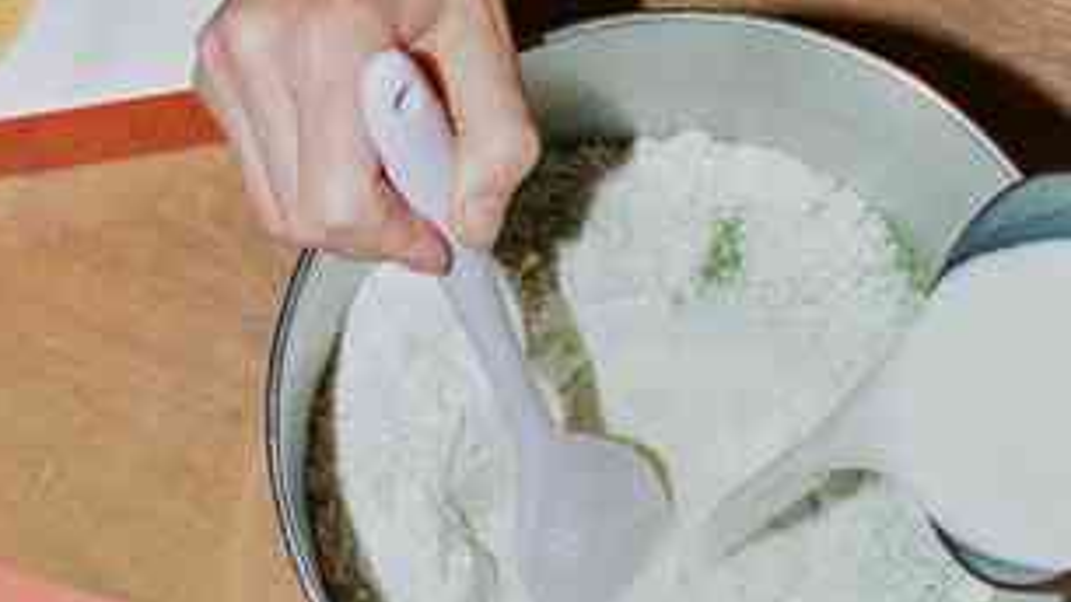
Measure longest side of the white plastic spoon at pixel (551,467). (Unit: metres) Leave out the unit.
0.188
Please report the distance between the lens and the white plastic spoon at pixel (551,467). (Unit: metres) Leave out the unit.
1.092
